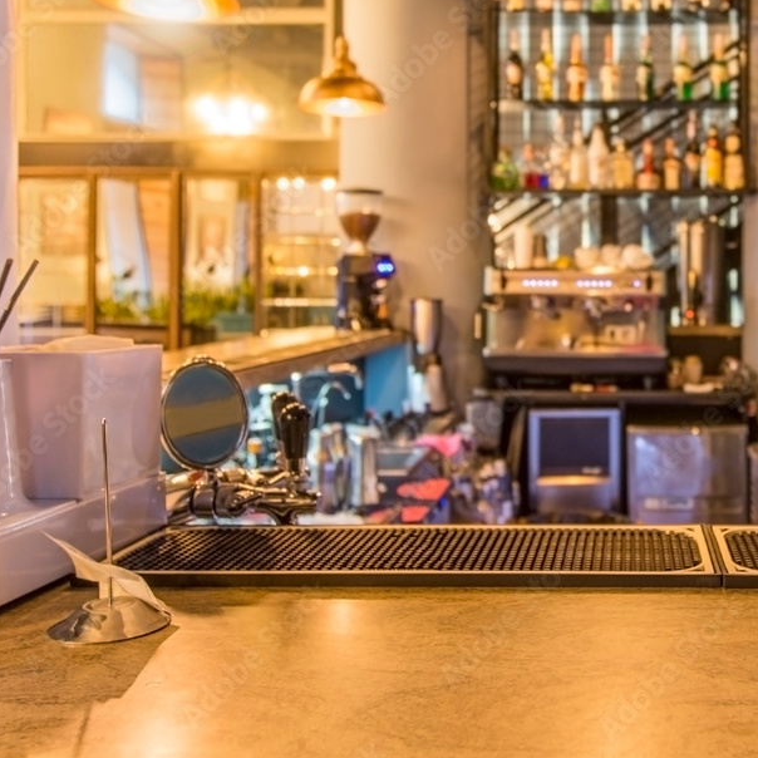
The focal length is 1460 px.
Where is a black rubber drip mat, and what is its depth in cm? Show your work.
Position in the image: (424, 556)
Endpoints: (118, 556), (705, 556)
Size in pixels = 705 − 118 = 587 px
True size ≈ 60.9 cm
Depth = focal length × true size / size in pixels = 1460 × 60.9 / 587 = 151.5 cm
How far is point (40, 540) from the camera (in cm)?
140.7
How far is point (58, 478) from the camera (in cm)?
147.4
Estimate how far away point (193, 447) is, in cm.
164.2
